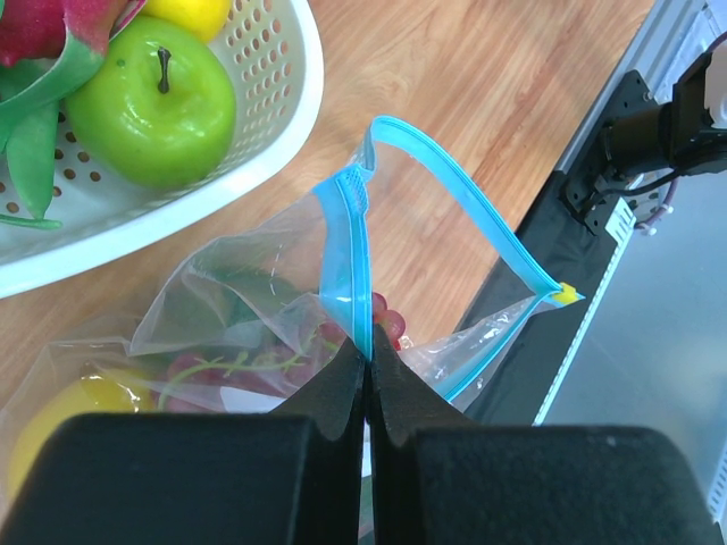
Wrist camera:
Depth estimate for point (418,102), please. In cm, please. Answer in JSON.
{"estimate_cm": 36.4}
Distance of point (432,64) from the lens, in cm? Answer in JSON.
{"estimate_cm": 37.1}
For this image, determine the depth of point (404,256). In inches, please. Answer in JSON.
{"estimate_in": 14.0}
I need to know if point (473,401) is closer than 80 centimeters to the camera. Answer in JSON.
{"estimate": true}
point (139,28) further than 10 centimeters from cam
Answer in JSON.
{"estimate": true}
